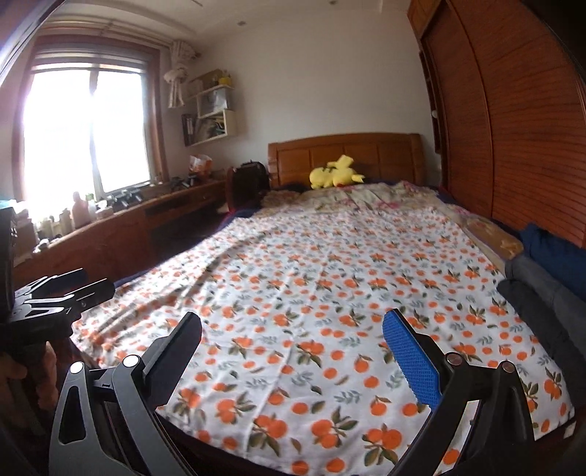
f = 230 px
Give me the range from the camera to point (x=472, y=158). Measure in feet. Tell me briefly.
The camera is 3ft from point (x=472, y=158).
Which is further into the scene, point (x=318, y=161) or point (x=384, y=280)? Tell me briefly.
I think point (x=318, y=161).
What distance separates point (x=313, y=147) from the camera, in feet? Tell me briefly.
Looks like 7ft.
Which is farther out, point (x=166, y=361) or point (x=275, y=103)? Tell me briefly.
Point (x=275, y=103), it's more distant.
